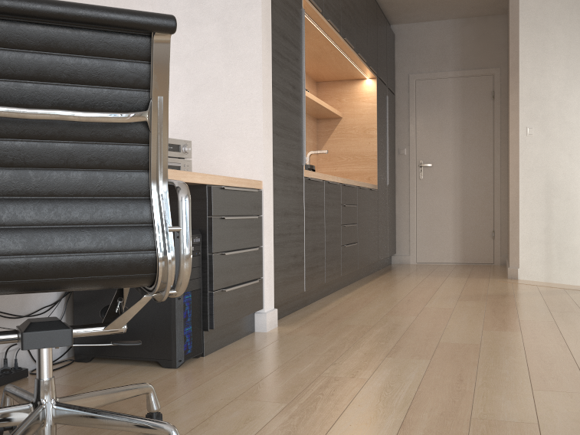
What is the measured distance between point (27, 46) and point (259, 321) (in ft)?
7.39

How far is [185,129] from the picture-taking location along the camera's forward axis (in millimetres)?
3477

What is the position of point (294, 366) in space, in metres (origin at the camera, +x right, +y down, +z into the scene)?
(0.02, 0.57, 2.60)

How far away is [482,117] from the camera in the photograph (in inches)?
294

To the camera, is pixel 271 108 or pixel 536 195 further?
pixel 536 195

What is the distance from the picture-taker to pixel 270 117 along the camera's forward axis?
348 cm

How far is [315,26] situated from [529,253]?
276 cm

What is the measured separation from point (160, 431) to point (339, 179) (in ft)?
12.2

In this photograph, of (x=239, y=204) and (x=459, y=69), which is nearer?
(x=239, y=204)

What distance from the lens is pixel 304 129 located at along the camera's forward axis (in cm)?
407

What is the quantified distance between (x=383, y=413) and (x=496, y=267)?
546cm

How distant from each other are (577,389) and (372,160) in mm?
4479

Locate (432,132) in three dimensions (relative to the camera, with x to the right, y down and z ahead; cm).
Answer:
(158, -94, 761)

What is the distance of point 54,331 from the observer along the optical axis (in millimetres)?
1472

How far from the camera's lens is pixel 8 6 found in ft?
4.00

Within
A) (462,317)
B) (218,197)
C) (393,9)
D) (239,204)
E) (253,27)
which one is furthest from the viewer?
(393,9)

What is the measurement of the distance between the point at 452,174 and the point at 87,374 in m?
5.77

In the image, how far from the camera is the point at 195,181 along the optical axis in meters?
2.61

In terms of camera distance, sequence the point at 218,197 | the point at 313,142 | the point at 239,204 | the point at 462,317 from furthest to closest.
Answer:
1. the point at 313,142
2. the point at 462,317
3. the point at 239,204
4. the point at 218,197

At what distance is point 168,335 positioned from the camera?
2.57 m

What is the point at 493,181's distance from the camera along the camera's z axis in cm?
743

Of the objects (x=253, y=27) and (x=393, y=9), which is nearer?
(x=253, y=27)

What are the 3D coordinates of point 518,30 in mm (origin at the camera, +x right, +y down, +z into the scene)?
(1937, -1589, 5840)
